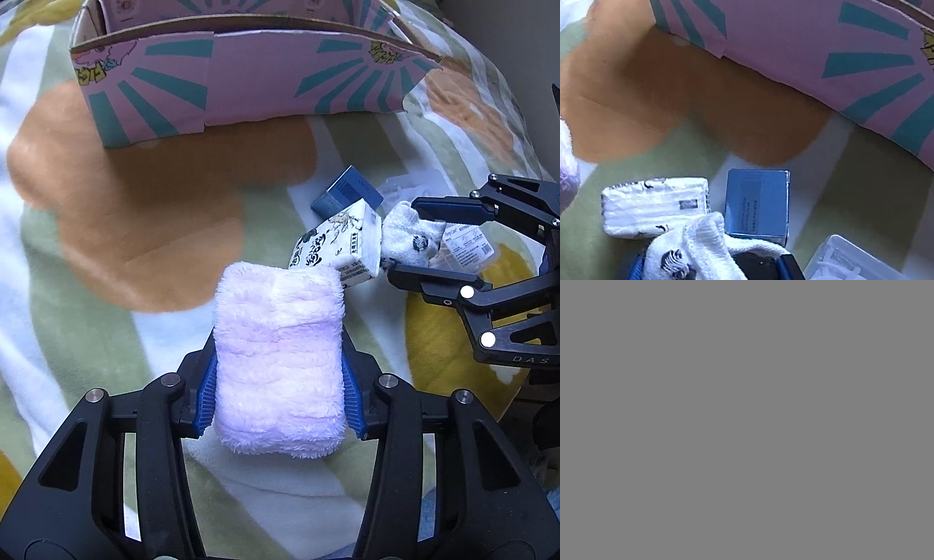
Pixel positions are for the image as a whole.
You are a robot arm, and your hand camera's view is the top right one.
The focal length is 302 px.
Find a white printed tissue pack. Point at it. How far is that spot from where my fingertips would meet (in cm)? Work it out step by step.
Where the fingertips would meet: at (709, 266), depth ~ 12.9 cm
White printed tissue pack: at (654, 206), depth ~ 12.7 cm
Ahead = object depth - fingertip depth = 12.7 - 12.9 = -0.2 cm
Right of the fingertips ~ -2.4 cm
Down from the fingertips ~ -2.7 cm
Total distance = sqrt(ahead**2 + right**2 + down**2) = sqrt((-0.2)**2 + (-2.4)**2 + (-2.7)**2) = 3.6 cm
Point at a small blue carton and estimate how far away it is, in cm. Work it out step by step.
Position in the image: (757, 204)
Edge pixels: (724, 205), (788, 208)
Apparent span = sqrt((788 - 724)**2 + (208 - 205)**2) = 64 px
Actual span ~ 3.3 cm
Distance = focal length * actual span / apparent span = 302 * 3.3 / 64 = 15.6 cm
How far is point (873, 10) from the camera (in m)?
0.116
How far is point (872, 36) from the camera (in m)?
0.130
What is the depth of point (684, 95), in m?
0.216
